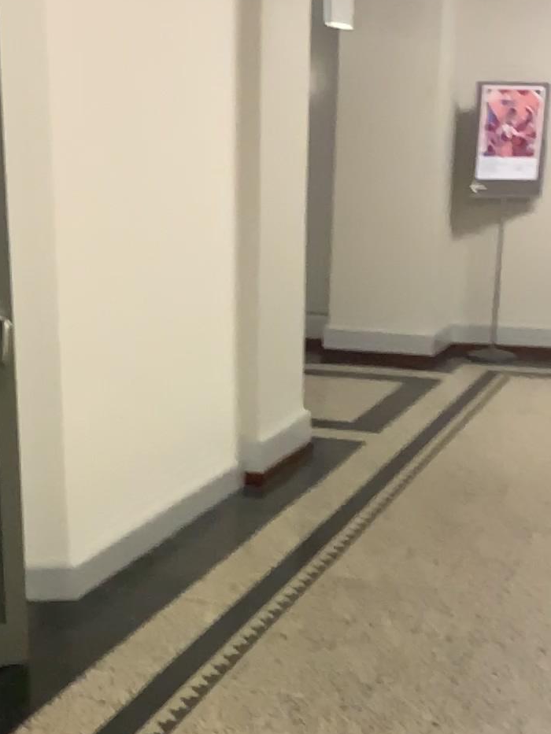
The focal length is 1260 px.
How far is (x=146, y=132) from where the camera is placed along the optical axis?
15.0 feet

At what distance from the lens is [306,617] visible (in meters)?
3.97

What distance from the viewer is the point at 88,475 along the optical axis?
429 centimetres

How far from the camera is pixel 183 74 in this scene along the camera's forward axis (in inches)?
189

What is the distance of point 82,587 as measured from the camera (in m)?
4.24

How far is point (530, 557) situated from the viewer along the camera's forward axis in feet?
15.0
